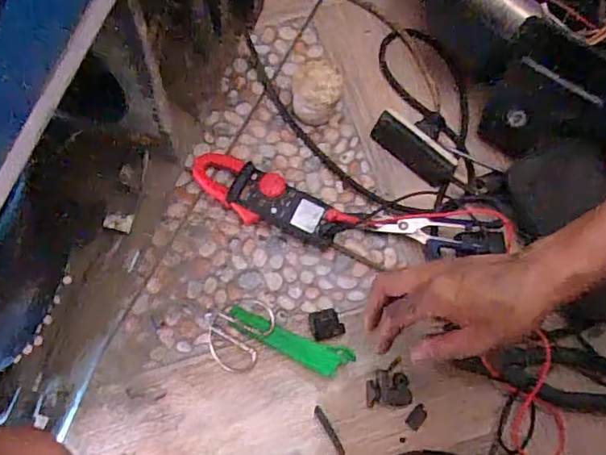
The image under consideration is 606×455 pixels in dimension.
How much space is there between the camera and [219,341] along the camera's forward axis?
541 mm

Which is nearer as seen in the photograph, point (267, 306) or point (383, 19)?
point (267, 306)

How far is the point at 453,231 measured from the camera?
582mm

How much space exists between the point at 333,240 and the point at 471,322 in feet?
0.681

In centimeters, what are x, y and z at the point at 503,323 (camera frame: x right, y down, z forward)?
(15.4, 7.5, 41.0)

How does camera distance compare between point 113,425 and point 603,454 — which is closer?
point 113,425

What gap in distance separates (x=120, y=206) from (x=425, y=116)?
37.2cm

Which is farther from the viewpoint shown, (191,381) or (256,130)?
(256,130)

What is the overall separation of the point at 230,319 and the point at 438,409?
0.235m

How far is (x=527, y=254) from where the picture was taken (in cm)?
41.9

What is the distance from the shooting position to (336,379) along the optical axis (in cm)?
54.1

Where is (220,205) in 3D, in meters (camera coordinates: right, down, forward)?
(-0.095, -0.025, 0.587)

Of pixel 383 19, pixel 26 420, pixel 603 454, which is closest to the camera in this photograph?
pixel 26 420

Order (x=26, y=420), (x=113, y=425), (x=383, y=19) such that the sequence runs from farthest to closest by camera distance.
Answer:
(x=383, y=19) → (x=113, y=425) → (x=26, y=420)

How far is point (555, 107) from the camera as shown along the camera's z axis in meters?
0.605

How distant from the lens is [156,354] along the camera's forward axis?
0.533 metres

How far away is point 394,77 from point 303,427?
42.6 cm

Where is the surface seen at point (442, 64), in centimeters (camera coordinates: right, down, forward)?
(17.6, -20.5, 66.4)

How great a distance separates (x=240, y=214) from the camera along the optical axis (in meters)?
0.575

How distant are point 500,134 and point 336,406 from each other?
0.364 metres

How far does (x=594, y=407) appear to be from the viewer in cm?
55.8

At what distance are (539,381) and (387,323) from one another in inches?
8.50

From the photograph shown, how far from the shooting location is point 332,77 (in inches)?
23.38
